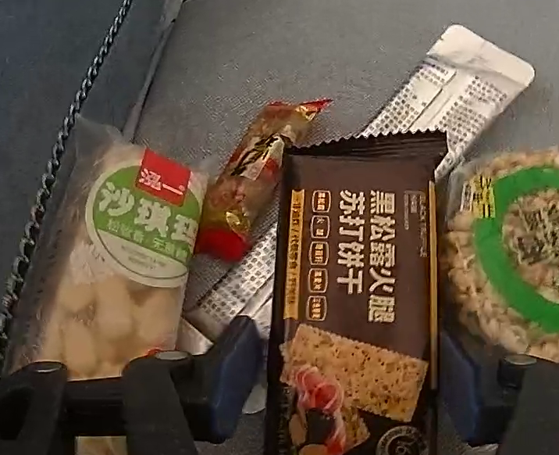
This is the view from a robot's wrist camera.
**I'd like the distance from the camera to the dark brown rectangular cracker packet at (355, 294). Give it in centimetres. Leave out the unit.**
14.3

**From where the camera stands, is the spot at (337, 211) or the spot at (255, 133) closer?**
spot at (337, 211)

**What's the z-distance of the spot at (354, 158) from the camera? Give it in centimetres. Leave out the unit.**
15.8

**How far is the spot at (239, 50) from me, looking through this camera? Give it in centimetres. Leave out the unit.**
24.6

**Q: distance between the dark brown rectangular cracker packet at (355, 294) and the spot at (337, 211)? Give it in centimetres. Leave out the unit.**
2.3

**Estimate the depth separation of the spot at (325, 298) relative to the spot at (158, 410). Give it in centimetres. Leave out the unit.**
5.9

